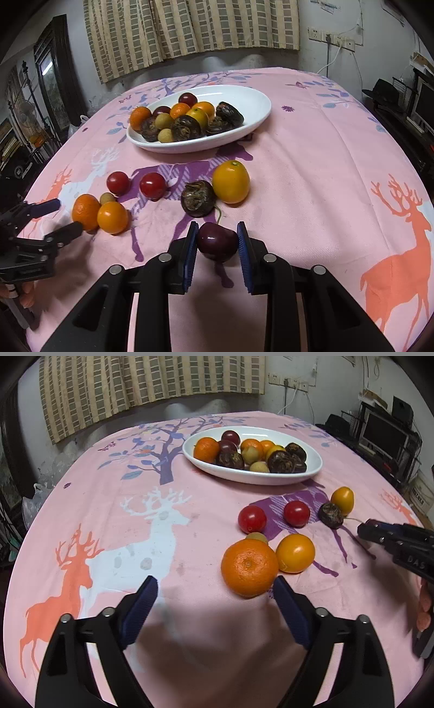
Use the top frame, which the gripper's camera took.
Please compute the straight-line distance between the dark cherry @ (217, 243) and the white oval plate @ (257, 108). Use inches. About 9.7 inches.
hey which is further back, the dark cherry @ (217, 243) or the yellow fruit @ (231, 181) The yellow fruit.
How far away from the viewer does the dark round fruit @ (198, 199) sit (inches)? About 6.0 inches.
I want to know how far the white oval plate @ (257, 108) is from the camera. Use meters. About 0.267 meters.
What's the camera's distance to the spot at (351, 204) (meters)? About 0.129 meters.
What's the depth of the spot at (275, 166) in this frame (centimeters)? About 17.9 centimeters.
